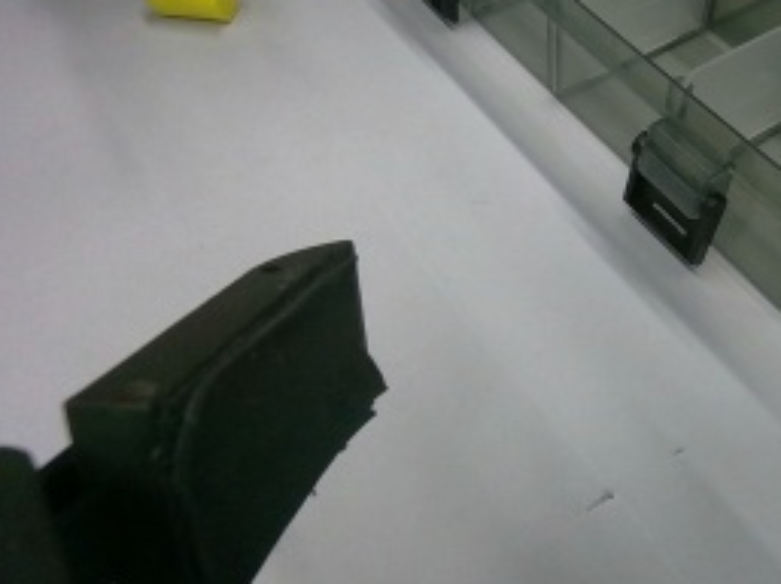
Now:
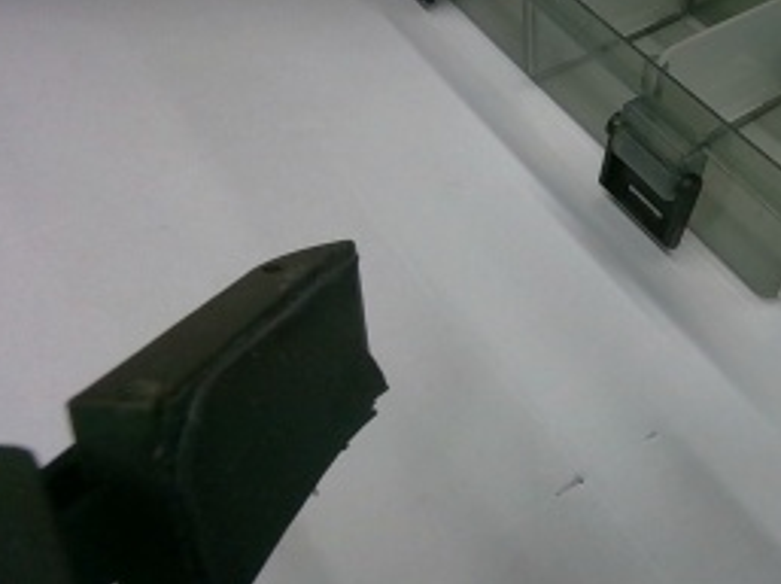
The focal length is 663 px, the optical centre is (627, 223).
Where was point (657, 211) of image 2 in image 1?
[682, 228]
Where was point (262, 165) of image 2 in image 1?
[294, 185]
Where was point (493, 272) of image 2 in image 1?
[520, 289]
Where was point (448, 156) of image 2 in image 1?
[474, 174]
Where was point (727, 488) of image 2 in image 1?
[754, 504]
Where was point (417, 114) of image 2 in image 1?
[443, 132]
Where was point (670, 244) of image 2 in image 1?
[694, 261]
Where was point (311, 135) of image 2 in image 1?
[340, 154]
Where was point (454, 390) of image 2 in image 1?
[484, 407]
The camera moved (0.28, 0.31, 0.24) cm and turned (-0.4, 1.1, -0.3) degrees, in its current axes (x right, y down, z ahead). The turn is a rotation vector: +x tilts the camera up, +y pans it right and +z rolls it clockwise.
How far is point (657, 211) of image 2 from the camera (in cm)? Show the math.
Match in image 1: (682, 228)
Lens distortion: small
Corrected for the turn = (682, 228) rotated by (0.4, -1.1, 0.3) degrees = (669, 224)
Parallax in y = 224 - 211 = 13 px
Pixels from centre = 224 - 223 = 1 px
Depth = (focal length * move down - pixels from centre * move ahead) / parallax = (663 * 0.31 - 1 * 0.24) / 13 = (205.53 - 0.24) / 13 = 205.29 / 13 = 15.8 cm
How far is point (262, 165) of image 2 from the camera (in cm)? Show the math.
Match in image 1: (294, 185)
Lens distortion: small
Corrected for the turn = (294, 185) rotated by (0.4, -1.1, 0.3) degrees = (278, 178)
Parallax in x = 278 - 262 = 16 px
Pixels from centre = 278 - 627 = -349 px
Depth = (focal length * move right - pixels from centre * move ahead) / parallax = (663 * 0.28 - (-349) * 0.24) / 16 = (185.64 - (-83.76)) / 16 = 269.4 / 16 = 16.8 cm
